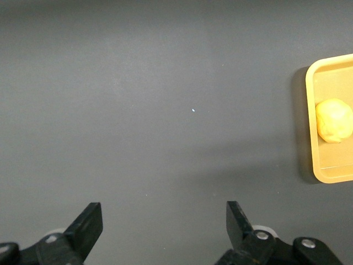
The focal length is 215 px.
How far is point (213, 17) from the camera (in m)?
0.443
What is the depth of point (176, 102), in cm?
46.5
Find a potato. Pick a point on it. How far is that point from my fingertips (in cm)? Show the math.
Where the fingertips would meet: at (164, 215), depth ~ 16.4 cm
Potato: at (333, 120), depth ~ 42.4 cm
Ahead = object depth - fingertip depth = 42.4 - 16.4 = 26.0 cm
Right of the fingertips ~ 32.1 cm
Down from the fingertips ~ -9.2 cm
Straight-line distance = sqrt(ahead**2 + right**2 + down**2) = sqrt(26.0**2 + 32.1**2 + (-9.2)**2) = 42.3 cm
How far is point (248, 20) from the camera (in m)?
0.442
